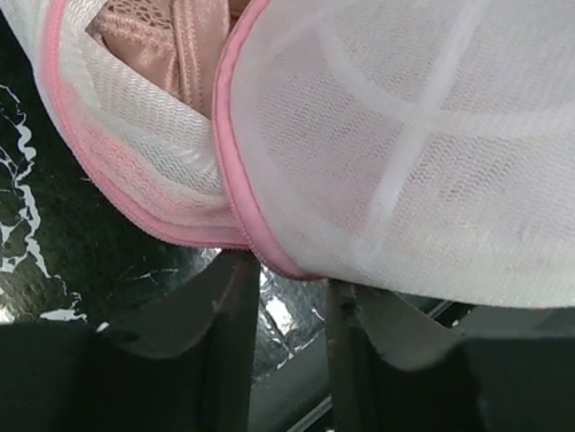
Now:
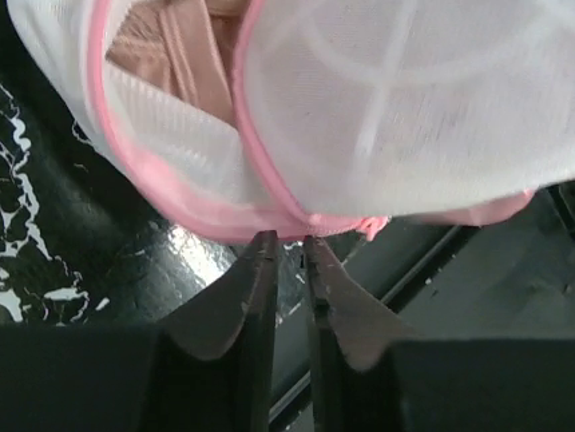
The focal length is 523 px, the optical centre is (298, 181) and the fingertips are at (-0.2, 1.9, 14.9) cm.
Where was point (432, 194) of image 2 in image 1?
[466, 279]
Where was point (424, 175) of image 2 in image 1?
[458, 252]
